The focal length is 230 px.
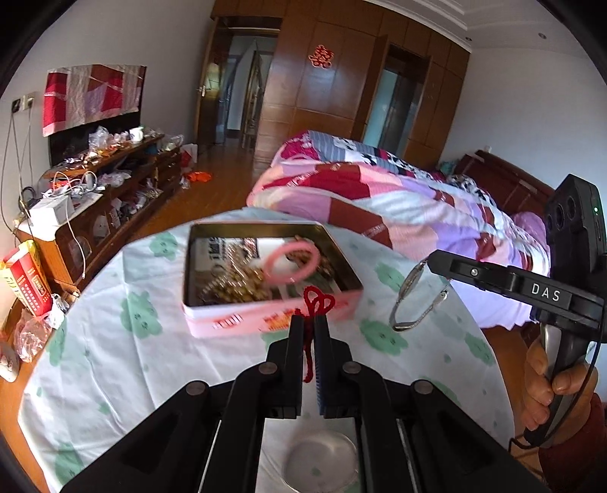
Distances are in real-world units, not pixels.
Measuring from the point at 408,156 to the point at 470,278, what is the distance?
129.96 inches

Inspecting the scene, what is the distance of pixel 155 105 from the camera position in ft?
4.732

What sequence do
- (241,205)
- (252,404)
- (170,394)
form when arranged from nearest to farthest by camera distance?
(252,404) → (170,394) → (241,205)

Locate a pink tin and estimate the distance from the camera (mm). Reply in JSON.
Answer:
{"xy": [213, 322], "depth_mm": 206}

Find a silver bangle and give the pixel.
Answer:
(323, 463)

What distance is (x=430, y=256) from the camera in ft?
0.552

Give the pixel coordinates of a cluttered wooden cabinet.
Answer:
[95, 190]

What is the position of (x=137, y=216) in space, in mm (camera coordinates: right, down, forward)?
(-1090, -293, 1207)

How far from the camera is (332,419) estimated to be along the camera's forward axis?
0.178 metres

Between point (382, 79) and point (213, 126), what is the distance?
9.311 ft

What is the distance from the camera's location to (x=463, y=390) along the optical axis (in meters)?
0.209

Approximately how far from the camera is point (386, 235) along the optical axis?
60.3cm

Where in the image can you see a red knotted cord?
(318, 302)

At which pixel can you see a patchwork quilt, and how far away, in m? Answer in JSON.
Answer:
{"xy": [379, 197], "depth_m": 0.776}

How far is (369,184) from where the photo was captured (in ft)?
2.711

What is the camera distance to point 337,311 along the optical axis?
26.5 cm

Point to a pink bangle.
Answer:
[290, 264]

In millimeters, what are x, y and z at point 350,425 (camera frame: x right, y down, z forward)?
(41, 152, 175)

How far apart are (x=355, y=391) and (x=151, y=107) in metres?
2.401

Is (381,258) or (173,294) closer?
(173,294)

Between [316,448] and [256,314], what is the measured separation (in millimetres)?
140

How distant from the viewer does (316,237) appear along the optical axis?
37.2cm

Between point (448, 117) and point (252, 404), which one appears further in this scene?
point (448, 117)
